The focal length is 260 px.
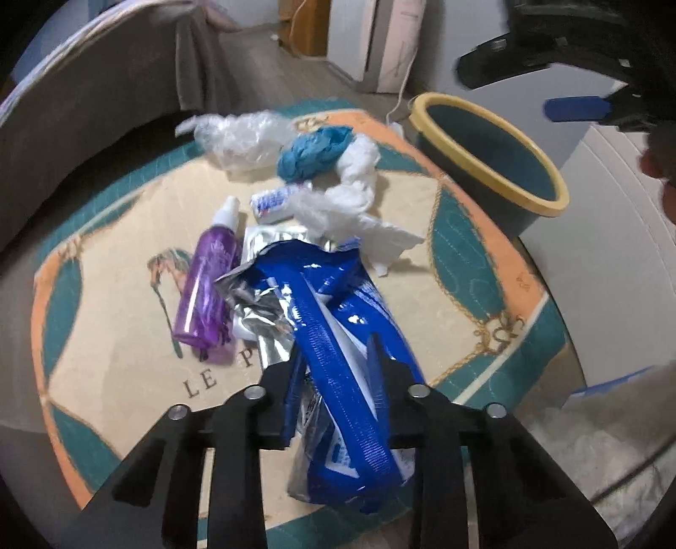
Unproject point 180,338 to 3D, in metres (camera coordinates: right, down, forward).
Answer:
(-0.100, 0.038, 0.140)

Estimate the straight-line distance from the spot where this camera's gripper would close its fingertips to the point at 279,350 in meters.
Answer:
0.034

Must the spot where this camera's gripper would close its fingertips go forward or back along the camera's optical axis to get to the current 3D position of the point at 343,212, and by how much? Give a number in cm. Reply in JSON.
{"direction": "forward", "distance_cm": 3.3}

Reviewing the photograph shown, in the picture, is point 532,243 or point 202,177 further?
point 532,243

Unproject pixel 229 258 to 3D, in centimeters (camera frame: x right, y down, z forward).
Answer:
(-7.6, -1.4, 17.1)

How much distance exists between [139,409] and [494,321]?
0.911 feet

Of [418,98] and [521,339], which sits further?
[418,98]

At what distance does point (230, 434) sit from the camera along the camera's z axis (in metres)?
0.057

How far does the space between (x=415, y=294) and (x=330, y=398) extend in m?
0.114

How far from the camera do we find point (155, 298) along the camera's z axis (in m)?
0.173

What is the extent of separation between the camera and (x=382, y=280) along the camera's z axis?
0.634 feet

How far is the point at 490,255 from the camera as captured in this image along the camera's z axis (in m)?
0.205

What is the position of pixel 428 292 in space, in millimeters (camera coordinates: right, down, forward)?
(67, 10, 188)

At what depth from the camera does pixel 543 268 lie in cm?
48.5

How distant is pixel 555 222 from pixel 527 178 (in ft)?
0.615

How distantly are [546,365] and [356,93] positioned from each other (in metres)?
1.042

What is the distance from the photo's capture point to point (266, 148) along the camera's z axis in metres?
0.220

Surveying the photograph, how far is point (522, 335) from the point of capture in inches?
6.60

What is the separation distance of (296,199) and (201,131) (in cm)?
16.4

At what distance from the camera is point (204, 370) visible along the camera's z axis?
0.153 m

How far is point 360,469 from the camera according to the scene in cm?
8.4

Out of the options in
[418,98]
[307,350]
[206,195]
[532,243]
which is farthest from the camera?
[532,243]

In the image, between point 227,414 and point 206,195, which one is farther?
point 206,195

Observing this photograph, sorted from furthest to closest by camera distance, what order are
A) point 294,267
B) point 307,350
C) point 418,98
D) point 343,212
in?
point 418,98 > point 343,212 > point 294,267 > point 307,350

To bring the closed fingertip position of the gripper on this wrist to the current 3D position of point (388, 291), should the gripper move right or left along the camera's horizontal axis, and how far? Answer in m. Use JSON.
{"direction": "right", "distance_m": 0.037}

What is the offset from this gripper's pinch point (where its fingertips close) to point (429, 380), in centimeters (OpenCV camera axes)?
(6.2, 3.4, 2.9)

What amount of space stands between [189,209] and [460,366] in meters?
0.266
